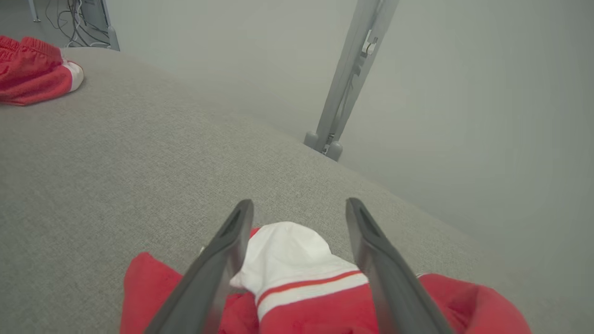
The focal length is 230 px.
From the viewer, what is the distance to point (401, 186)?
579mm

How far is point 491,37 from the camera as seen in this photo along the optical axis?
1.204 feet

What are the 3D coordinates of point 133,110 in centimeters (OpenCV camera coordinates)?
(-22.6, -7.9, 31.6)

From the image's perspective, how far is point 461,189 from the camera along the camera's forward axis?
19.81 inches

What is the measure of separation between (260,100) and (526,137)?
24.01 inches

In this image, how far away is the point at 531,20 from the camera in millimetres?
330

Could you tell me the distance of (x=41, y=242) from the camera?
0.167 meters

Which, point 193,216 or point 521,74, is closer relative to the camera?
point 193,216

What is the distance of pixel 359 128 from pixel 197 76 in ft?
1.846

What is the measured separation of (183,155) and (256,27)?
0.451 metres

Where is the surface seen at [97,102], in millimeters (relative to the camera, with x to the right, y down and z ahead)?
(-275, -89, 309)

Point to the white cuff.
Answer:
(287,250)

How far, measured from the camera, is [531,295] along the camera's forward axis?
0.907 feet

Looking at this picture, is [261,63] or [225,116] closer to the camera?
[225,116]

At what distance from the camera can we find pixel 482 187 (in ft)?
1.568

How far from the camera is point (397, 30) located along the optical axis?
0.435 m

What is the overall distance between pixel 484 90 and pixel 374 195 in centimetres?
30.1

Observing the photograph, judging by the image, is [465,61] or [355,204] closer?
[355,204]
